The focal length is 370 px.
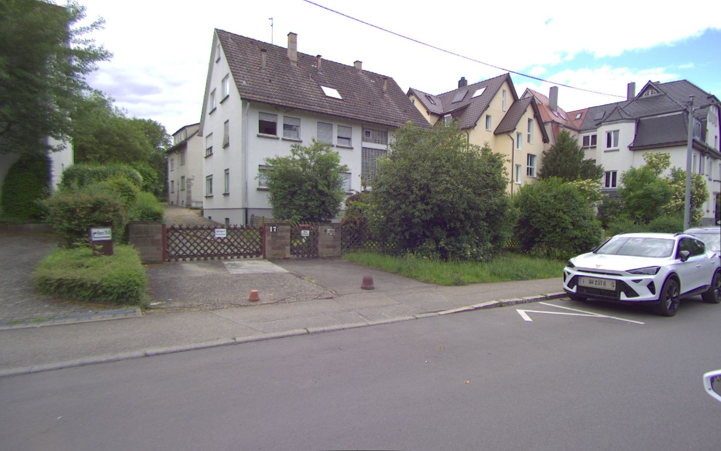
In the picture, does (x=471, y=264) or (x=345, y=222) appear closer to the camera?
(x=471, y=264)

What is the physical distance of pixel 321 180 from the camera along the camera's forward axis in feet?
57.9

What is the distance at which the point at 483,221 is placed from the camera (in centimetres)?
1299

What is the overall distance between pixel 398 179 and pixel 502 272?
482cm

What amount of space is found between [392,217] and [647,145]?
36730 mm

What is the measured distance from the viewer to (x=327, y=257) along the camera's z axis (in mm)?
8077

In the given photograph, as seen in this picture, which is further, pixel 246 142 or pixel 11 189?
pixel 246 142

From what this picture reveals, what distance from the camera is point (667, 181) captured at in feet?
86.8

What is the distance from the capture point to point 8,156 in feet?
43.3

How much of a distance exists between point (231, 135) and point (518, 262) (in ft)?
57.8

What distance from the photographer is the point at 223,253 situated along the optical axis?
7.38m

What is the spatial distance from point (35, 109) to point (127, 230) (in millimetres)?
11436

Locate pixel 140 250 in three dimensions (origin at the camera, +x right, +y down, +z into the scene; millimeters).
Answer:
(-3836, 374, 6366)

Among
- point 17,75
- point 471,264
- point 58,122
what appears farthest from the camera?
point 58,122

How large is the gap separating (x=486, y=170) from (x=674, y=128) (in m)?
34.7

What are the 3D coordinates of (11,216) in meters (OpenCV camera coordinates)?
(-8.75, -0.28, 9.20)

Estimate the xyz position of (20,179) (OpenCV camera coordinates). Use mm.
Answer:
(-12387, -1703, 13369)

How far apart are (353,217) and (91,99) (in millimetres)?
12080

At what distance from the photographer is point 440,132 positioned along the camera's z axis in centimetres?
1173

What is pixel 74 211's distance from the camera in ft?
26.0

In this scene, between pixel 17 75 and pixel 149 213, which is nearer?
pixel 149 213

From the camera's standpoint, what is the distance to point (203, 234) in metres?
10.3

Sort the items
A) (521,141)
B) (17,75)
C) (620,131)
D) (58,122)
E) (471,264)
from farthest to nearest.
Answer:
(620,131), (521,141), (58,122), (17,75), (471,264)
